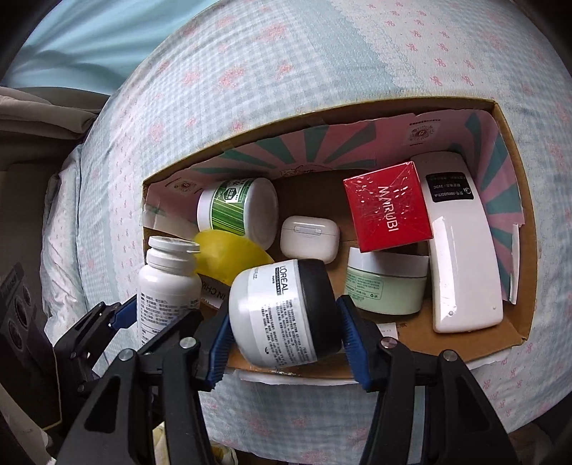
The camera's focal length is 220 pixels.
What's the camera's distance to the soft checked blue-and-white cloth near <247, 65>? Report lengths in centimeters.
around 23.8 cm
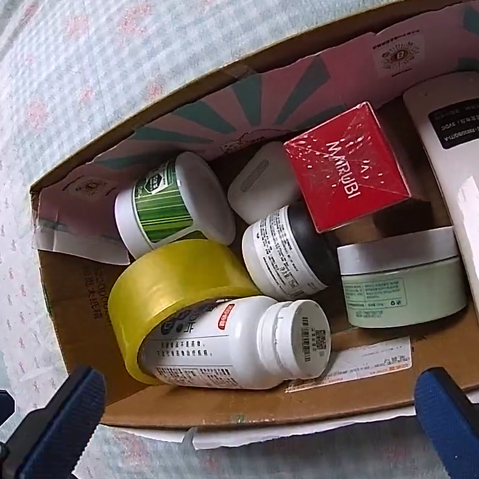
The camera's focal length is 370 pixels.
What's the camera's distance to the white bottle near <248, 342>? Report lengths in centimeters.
around 17.7 cm
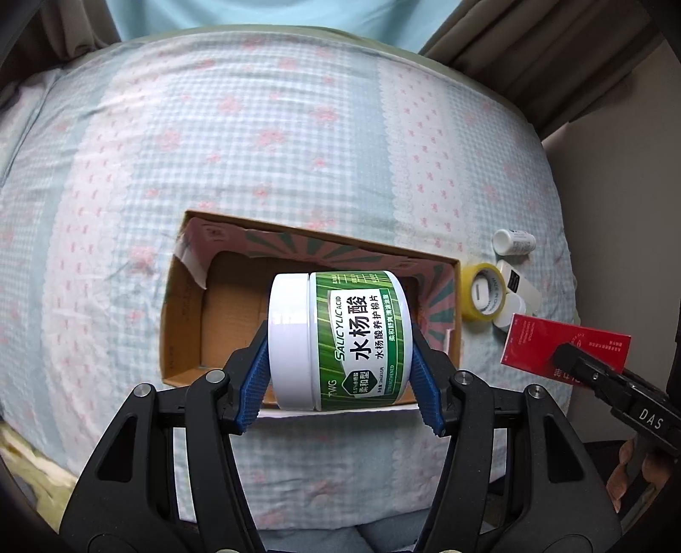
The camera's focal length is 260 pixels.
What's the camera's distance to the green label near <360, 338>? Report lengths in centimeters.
around 9.2 cm
